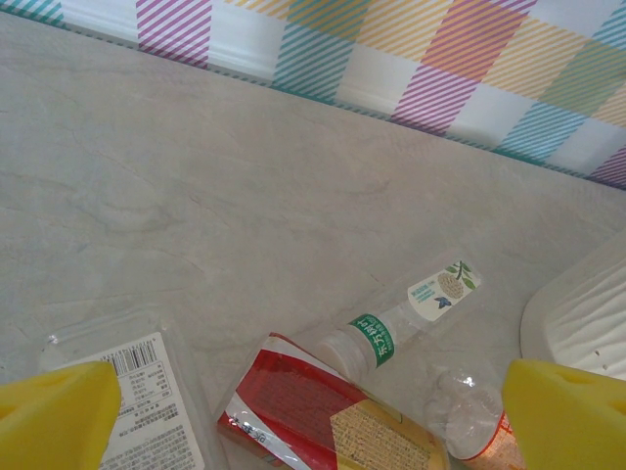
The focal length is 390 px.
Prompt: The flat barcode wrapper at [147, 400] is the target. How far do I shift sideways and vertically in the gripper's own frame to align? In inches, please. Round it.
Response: Shift 4 in left and 4 in down.

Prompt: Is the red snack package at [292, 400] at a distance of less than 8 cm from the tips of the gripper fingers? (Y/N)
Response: N.

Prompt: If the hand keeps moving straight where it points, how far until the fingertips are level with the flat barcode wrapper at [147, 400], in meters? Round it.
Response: 0.09 m.

